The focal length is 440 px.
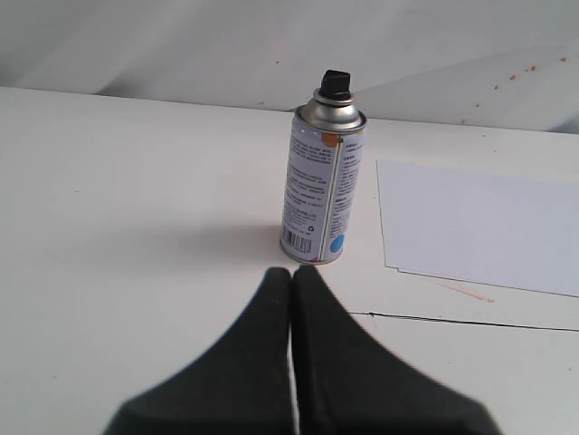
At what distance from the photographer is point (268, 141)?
0.598 metres

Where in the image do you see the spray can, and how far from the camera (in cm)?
(318, 186), 34.9 cm

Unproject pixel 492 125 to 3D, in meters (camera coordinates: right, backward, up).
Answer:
(0.320, -0.702, 0.112)

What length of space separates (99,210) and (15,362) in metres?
0.172

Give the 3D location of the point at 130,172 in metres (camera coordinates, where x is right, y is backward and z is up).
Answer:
(-0.177, -0.504, 0.028)

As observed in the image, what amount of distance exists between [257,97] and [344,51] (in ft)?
0.474

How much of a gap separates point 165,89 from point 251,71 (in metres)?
0.134

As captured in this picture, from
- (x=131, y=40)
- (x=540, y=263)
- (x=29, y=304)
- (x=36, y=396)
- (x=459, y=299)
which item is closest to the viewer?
(x=36, y=396)

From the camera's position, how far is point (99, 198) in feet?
1.501

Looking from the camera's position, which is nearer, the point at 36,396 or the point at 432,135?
the point at 36,396

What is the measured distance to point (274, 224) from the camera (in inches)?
17.52

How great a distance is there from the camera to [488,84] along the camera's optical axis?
66.2 cm

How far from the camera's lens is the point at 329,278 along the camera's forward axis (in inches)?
15.25

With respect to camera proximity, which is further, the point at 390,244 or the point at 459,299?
the point at 390,244

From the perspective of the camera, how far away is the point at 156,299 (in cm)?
35.2

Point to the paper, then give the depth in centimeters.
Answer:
[479, 222], 47.8 centimeters

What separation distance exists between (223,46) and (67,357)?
1.517 feet

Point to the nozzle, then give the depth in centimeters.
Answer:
(334, 82), 32.6 centimeters

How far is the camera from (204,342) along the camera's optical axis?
1.057 feet

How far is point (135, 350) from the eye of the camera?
31.2cm
